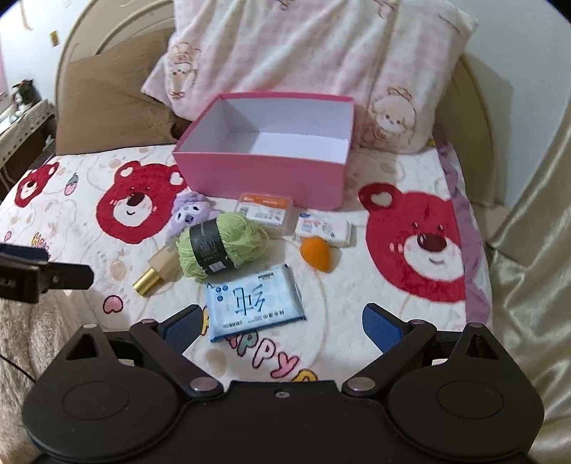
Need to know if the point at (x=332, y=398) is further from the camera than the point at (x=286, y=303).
No.
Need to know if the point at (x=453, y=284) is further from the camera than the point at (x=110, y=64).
No.
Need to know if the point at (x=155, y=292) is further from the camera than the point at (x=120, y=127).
No.
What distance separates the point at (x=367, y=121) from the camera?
45.8 centimeters.
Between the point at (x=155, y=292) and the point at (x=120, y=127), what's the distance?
48.8 centimeters.
